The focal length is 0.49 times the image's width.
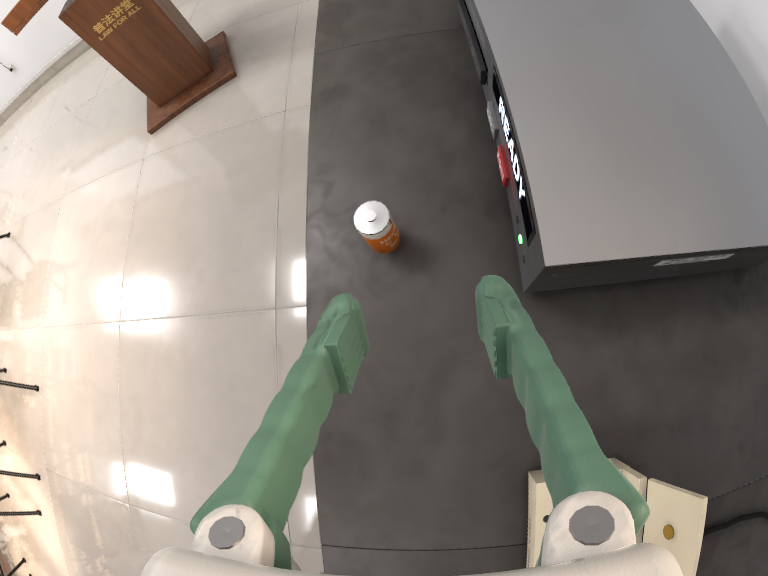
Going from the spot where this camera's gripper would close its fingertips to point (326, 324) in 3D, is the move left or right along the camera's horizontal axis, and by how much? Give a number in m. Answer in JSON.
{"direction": "left", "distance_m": 0.042}

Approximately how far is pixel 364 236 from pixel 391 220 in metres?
0.02

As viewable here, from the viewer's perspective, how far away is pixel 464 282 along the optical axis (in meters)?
0.29

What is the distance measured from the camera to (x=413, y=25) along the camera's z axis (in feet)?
1.16

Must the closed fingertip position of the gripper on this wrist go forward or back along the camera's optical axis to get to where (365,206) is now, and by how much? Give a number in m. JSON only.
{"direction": "forward", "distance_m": 0.088}

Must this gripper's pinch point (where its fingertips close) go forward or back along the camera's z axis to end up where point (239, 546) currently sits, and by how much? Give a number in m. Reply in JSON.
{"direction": "back", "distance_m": 0.113}

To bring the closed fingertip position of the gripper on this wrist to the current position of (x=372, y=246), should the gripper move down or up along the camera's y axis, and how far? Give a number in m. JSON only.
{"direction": "up", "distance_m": 0.046}

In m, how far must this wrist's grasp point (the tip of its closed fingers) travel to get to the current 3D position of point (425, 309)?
0.11

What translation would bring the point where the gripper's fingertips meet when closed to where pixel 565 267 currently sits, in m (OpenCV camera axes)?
(0.087, -0.026, 0.022)

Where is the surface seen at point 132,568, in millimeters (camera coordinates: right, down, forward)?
(-1150, 1283, 1099)

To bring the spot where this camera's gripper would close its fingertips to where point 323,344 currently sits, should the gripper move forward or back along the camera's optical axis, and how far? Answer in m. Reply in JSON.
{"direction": "back", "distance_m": 0.032}

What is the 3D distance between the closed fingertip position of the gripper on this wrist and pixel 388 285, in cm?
12.4

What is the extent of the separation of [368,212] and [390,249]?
0.05 m

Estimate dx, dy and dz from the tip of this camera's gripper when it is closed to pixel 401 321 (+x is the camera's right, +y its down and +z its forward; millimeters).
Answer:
(-4, 12, 114)

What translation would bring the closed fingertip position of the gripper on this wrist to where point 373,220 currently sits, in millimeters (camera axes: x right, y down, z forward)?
(-24, -61, 83)

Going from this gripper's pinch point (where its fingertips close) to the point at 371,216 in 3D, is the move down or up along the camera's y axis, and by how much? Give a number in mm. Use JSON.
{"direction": "up", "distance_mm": 64}

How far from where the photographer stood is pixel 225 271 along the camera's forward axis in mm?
1262

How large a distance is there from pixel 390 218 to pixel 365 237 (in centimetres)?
2.3

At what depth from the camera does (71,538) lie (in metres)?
1.20

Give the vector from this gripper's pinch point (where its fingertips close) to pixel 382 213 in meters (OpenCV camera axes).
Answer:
(-0.018, -0.066, 0.084)
